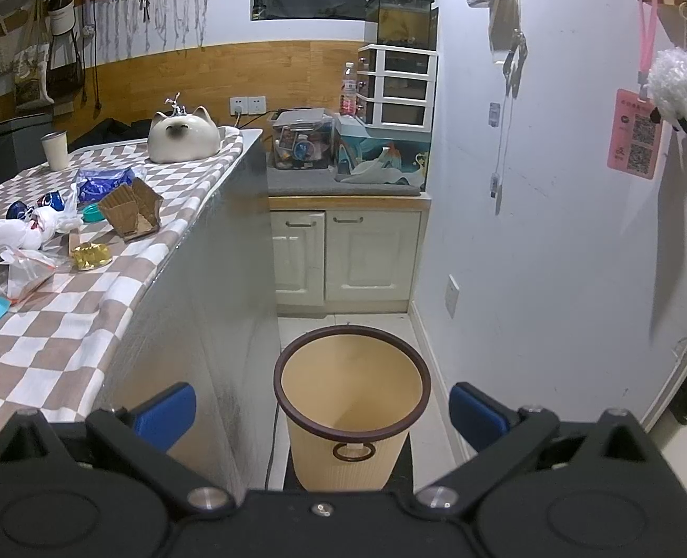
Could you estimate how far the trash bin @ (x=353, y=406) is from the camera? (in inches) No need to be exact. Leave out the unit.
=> 30
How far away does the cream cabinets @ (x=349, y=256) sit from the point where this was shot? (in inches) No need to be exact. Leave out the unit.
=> 58
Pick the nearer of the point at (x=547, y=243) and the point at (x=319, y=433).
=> point at (x=319, y=433)
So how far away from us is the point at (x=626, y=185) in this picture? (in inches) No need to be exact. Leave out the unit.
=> 17
